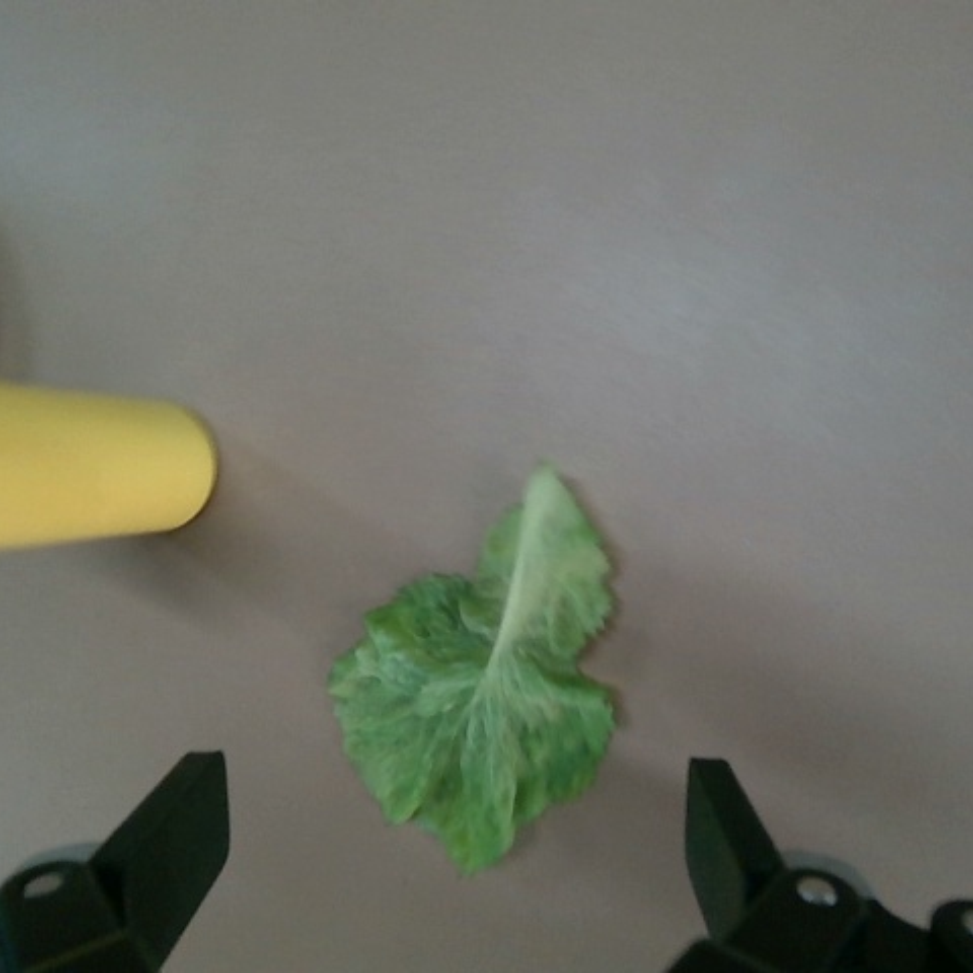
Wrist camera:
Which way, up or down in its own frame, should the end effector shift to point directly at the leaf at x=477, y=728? down
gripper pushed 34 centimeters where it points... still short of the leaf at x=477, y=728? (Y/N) N
